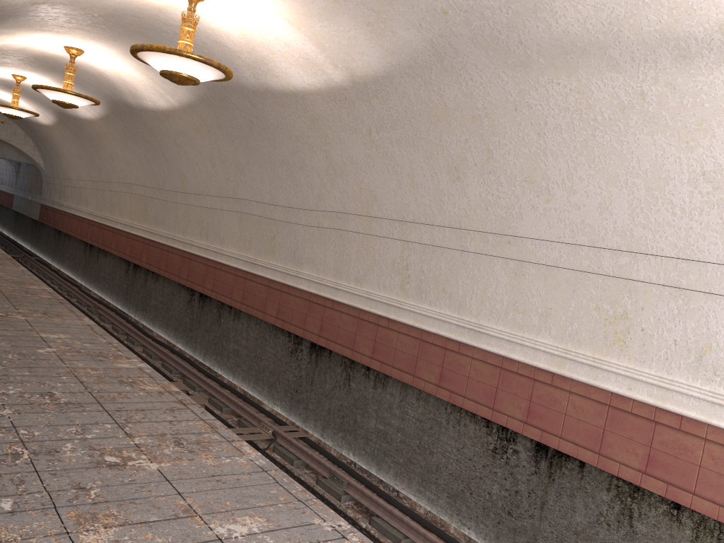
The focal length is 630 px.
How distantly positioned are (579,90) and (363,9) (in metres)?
2.04

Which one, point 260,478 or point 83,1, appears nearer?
point 260,478

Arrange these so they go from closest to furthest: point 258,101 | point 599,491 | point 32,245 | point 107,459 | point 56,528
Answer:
point 56,528 < point 107,459 < point 599,491 < point 258,101 < point 32,245

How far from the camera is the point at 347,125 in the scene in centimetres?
752

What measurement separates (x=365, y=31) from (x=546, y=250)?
8.79 feet

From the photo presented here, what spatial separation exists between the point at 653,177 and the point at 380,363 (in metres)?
4.04

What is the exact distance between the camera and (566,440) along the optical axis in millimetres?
5704

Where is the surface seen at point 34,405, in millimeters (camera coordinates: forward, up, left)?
(5235, -1119, 2736)

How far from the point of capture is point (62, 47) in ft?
33.0

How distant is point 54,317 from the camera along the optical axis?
876cm

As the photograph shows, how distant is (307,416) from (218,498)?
493 centimetres

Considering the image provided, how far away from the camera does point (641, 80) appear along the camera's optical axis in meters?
4.47

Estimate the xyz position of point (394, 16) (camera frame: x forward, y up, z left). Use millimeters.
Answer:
(5469, 2223, -281)

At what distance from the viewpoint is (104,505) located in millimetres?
3780

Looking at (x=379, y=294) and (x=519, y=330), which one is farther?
(x=379, y=294)

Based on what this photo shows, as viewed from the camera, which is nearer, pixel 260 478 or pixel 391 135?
pixel 260 478

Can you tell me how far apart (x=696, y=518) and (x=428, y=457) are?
9.56 feet

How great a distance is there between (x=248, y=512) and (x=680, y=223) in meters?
3.81

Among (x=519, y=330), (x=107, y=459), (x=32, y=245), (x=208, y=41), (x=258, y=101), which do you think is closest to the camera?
(x=107, y=459)

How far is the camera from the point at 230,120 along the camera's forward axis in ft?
31.9

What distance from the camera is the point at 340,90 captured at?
7.10 m

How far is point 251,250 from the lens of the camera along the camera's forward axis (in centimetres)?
1064

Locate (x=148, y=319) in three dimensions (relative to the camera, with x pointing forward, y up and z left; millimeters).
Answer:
(14239, -1084, 4841)
